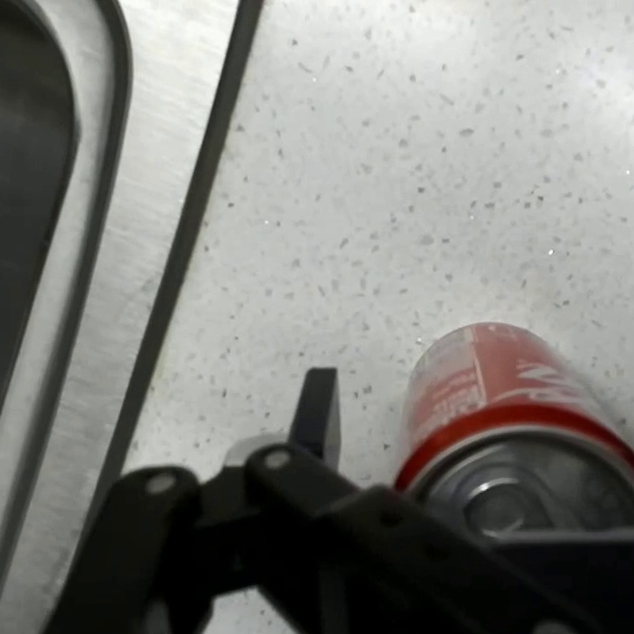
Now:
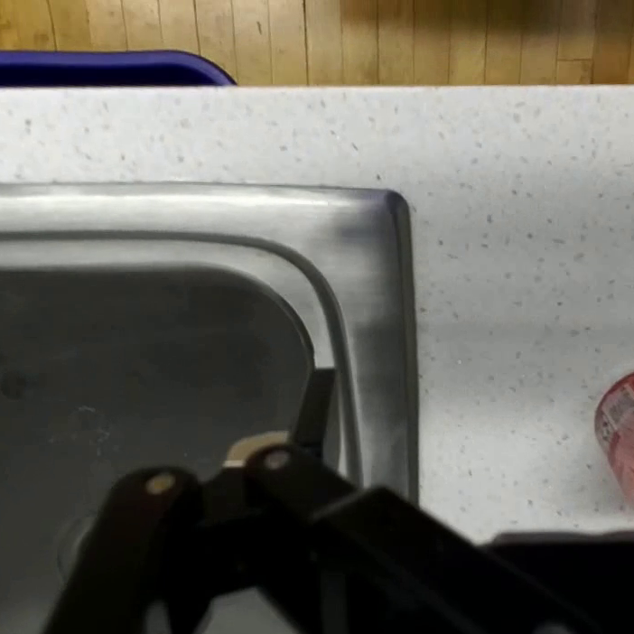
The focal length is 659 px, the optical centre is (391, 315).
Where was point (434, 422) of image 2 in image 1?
[202, 297]
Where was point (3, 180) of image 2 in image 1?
out of view
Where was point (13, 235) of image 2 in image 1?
out of view
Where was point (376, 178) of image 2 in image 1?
out of view
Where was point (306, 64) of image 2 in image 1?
hidden
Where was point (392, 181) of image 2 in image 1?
out of view
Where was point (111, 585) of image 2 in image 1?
on the gripper
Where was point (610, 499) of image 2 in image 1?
hidden
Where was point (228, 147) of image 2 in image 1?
out of view
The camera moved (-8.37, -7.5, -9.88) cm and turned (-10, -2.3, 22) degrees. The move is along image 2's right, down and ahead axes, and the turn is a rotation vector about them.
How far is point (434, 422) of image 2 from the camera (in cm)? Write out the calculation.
Same point in image 1: (202, 297)
Lens distortion: small
With the camera's turn undone = (202, 297) rotated by (10, 2.3, -22) degrees = (213, 252)
Parallax in x = 213 − 434 = -221 px
Pixels from centre = 213 − 391 = -178 px
Depth = (focal length × move right − pixels from centre × move ahead) ÷ parallax = (659 × (-8.37) − (-178) × (-9.88)) ÷ (-221) = (-5515.83 − 1758.64) ÷ (-221) = -7274.47 ÷ (-221) = 32.9 cm
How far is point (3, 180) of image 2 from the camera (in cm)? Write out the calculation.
Same point in image 1: out of view, so can't triangulate
Estimated depth ≈ 29.1 cm
